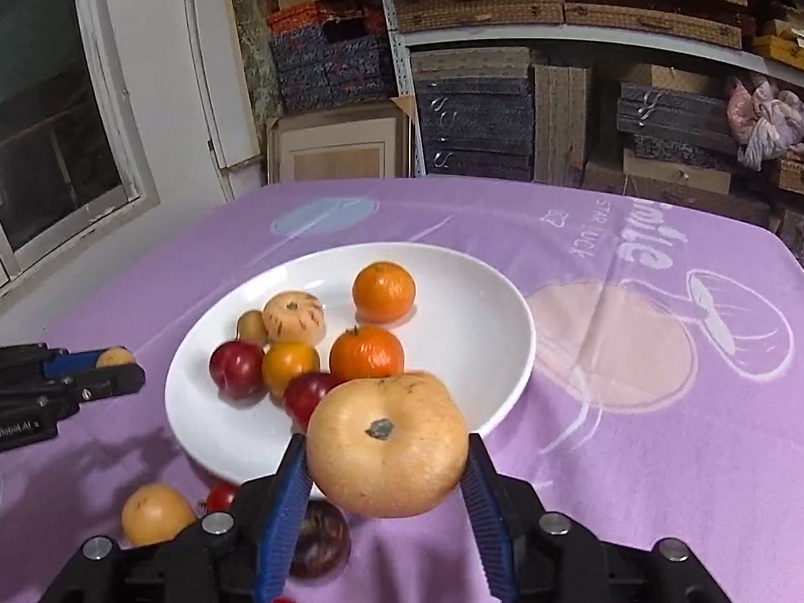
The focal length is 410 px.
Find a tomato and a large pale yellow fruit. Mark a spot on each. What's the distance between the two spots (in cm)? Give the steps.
Tomato: at (235, 363), depth ≈ 26.0 cm
Large pale yellow fruit: at (389, 445), depth ≈ 11.0 cm
Gap across the image ≈ 10.0 cm
Depth gap = 26.0 - 11.0 = 15.0 cm
Distance = √(gap across the image² + depth gap²) = √(10.0² + 15.0²) = 18.0 cm
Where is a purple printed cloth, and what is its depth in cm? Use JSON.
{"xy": [691, 402], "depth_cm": 22.0}
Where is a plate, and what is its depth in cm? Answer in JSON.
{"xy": [471, 332], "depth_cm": 29.4}
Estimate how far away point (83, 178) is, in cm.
110.0
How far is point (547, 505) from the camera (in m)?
0.193
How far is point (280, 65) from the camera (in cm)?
142.0
